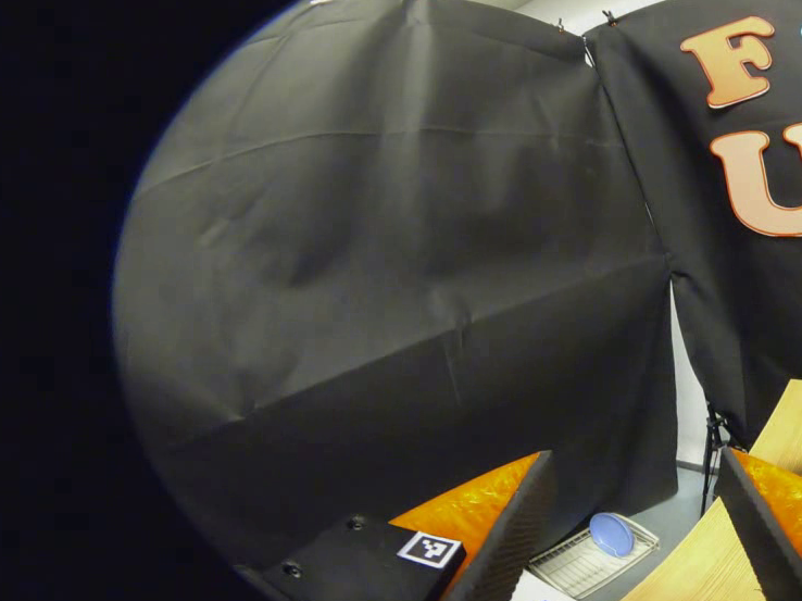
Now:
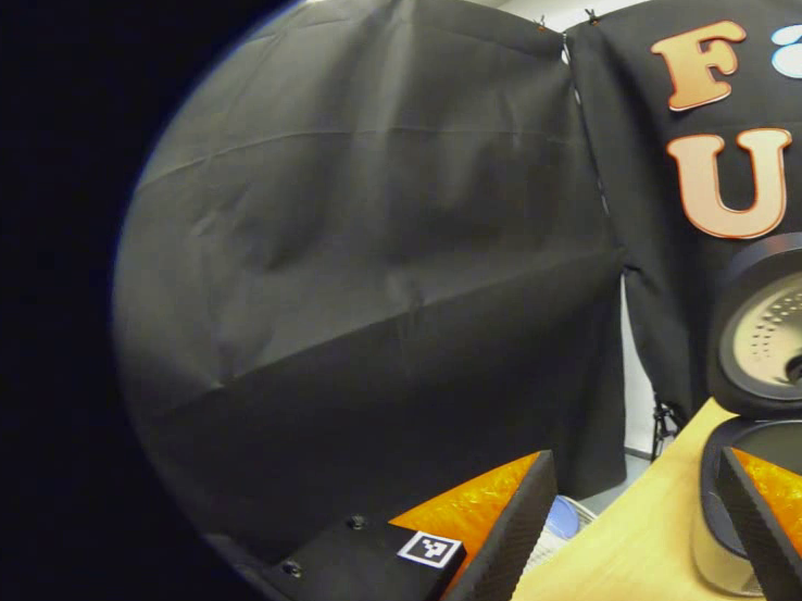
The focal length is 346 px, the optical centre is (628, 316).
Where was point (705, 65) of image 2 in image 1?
[739, 61]
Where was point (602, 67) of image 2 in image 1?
[629, 69]
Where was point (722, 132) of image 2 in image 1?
[766, 127]
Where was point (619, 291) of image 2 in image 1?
[669, 299]
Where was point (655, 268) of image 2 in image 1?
[704, 274]
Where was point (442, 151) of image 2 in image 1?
[478, 154]
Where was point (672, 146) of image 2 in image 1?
[715, 144]
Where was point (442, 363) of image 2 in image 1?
[495, 383]
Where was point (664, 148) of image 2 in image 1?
[707, 147]
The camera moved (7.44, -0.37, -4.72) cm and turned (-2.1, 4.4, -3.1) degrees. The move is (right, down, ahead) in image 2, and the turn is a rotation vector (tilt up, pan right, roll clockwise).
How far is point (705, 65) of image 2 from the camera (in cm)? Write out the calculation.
In image 1: (739, 61)
Lens distortion: too large to triangulate
Depth ≈ 67.8 cm
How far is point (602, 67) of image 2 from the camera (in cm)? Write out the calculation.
In image 1: (629, 69)
Lens distortion: too large to triangulate
Depth ≈ 86.5 cm
